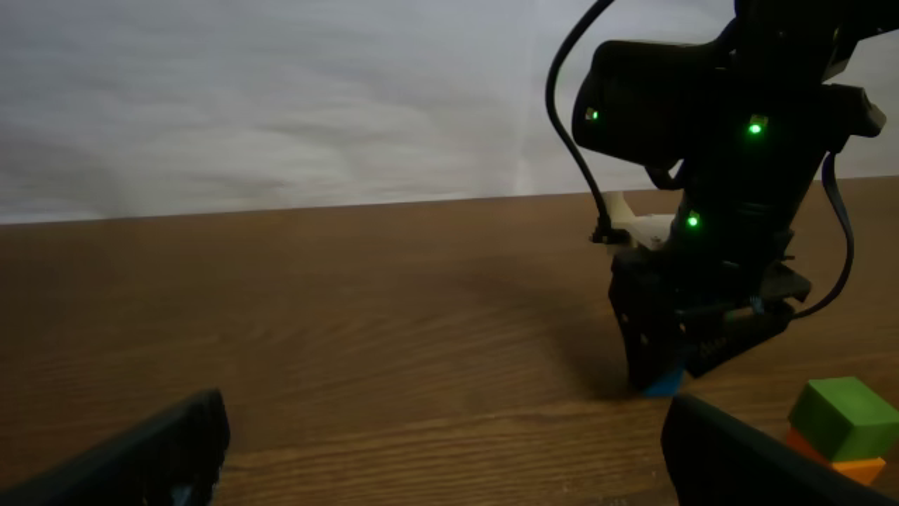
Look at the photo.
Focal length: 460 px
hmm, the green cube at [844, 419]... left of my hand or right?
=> Easy: right.
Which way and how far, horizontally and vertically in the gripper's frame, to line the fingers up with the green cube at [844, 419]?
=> It's 18.3 cm right and 8.9 cm down in the gripper's frame.
